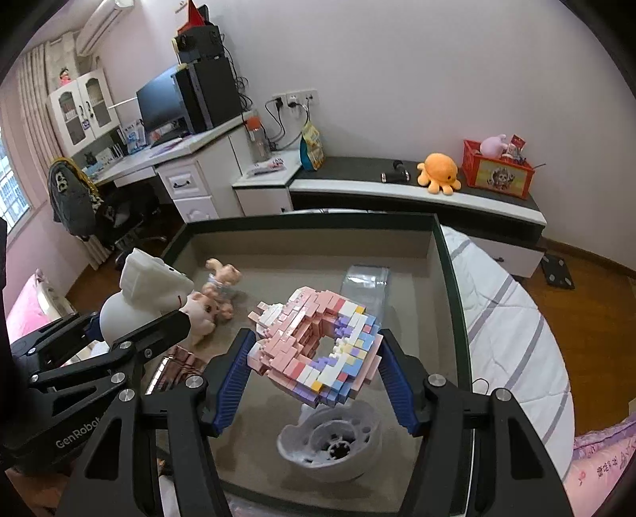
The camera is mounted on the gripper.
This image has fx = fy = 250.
(1) What is the distance between the camera and the point at (311, 189)? Use a full sentence.
Solution: In camera coordinates, the point at (311, 189) has a depth of 999 mm.
(2) What is the distance between the camera and the point at (254, 232)? Use a full sentence.
Solution: In camera coordinates, the point at (254, 232) has a depth of 258 mm.
(3) What is the distance between the camera and the point at (224, 224)? Use a full sentence.
Solution: In camera coordinates, the point at (224, 224) has a depth of 258 mm.
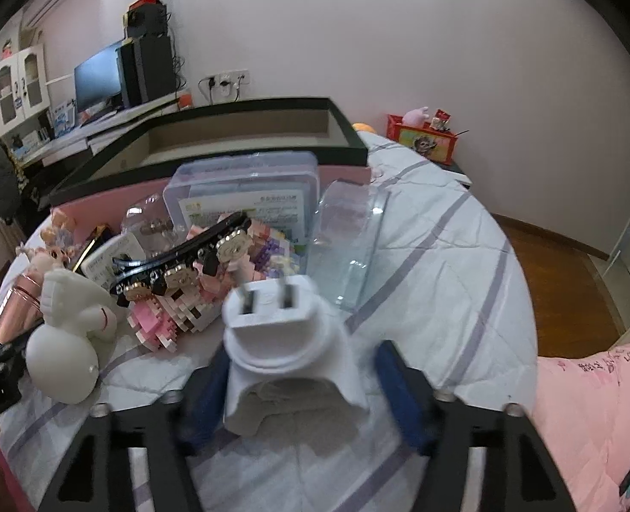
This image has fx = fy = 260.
(4) What is the distance between the camera and the point at (414, 247)? Use a full sentence.
Solution: In camera coordinates, the point at (414, 247) has a depth of 175 mm.
(5) What is the distance between the camera and the point at (199, 121)? Use a full sentence.
Solution: In camera coordinates, the point at (199, 121) has a depth of 325 mm.
(6) What is the distance between the camera and the point at (381, 81)? Use a full sentence.
Solution: In camera coordinates, the point at (381, 81) has a depth of 1102 mm.
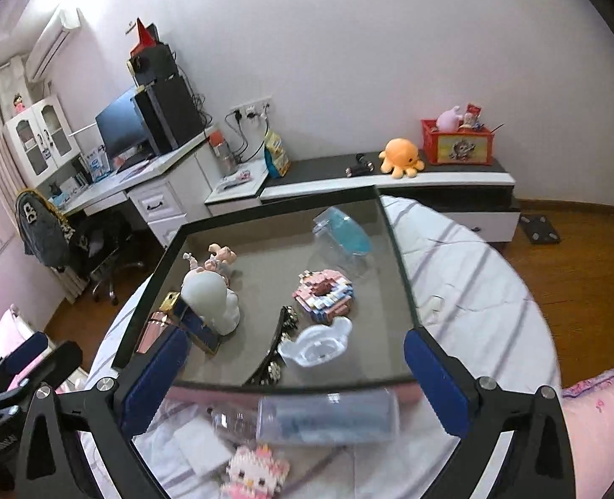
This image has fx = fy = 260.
(7) What is the distance between the camera and the point at (300, 103)? Use a full sentence.
Solution: In camera coordinates, the point at (300, 103) has a depth of 1174 mm.
(8) What is the distance between the camera and the point at (481, 116)? Use a full sentence.
Solution: In camera coordinates, the point at (481, 116) has a depth of 988 mm.
(9) What is the distance between the camera and the point at (390, 134)? Use a full sentence.
Solution: In camera coordinates, the point at (390, 134) has a depth of 1195 mm.
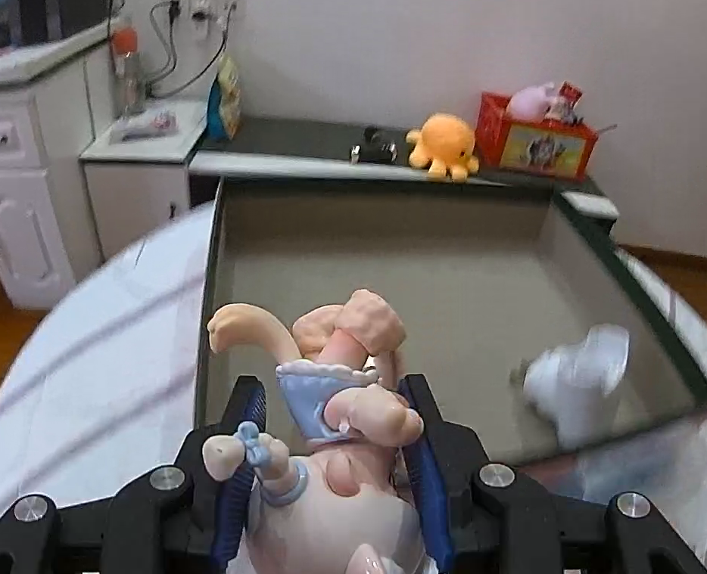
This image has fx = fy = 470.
(10) What is the distance between the camera and the point at (27, 572)? Use a full sentence.
Solution: In camera coordinates, the point at (27, 572) has a depth of 47 mm.
(11) What is the distance between the camera and the point at (542, 79)? Use a full sentence.
Solution: In camera coordinates, the point at (542, 79) has a depth of 1286 mm.
(12) What is the distance between the camera and the point at (565, 188)? Use a full sentence.
Solution: In camera coordinates, the point at (565, 188) has a depth of 1216 mm.
